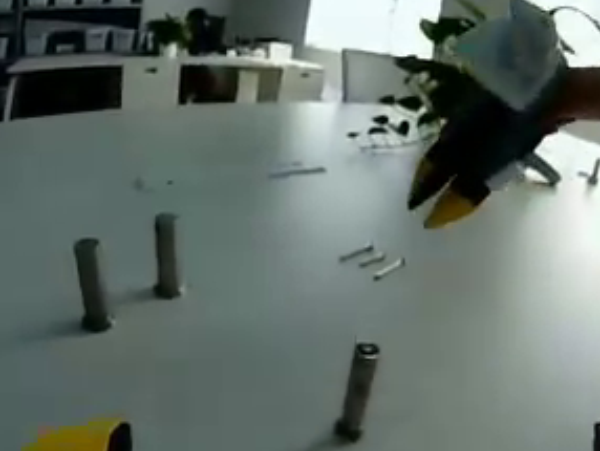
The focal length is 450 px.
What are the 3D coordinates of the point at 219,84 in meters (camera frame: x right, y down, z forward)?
(-0.767, -1.293, 3.936)

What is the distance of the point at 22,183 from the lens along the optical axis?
1.748 feet

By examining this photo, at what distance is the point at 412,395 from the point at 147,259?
26.1cm

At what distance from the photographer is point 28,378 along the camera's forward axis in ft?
0.781

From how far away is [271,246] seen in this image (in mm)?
445

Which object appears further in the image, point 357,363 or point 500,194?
point 500,194

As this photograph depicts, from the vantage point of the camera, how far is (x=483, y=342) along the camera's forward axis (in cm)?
32.4

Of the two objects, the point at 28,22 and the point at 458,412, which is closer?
the point at 458,412

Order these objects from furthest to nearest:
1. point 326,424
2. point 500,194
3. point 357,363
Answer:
1. point 500,194
2. point 326,424
3. point 357,363

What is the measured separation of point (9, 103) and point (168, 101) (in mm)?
1154

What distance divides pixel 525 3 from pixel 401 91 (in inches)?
68.32

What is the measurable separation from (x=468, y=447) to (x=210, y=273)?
254 mm

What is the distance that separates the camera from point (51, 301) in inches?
12.49

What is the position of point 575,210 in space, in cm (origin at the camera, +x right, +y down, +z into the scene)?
(49.1, -2.9, 68.7)

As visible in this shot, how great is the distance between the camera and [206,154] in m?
0.725

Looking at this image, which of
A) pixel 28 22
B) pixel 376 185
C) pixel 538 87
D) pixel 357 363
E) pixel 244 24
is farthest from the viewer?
pixel 244 24

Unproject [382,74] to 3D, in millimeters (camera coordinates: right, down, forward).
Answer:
(347, -656, 1824)

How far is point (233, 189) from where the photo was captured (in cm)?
58.5

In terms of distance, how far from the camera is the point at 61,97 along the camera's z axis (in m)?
4.241

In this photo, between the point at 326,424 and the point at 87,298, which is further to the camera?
the point at 87,298

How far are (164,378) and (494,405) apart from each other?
0.217m

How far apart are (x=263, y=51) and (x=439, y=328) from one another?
3.898 m

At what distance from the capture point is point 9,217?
1.441 feet
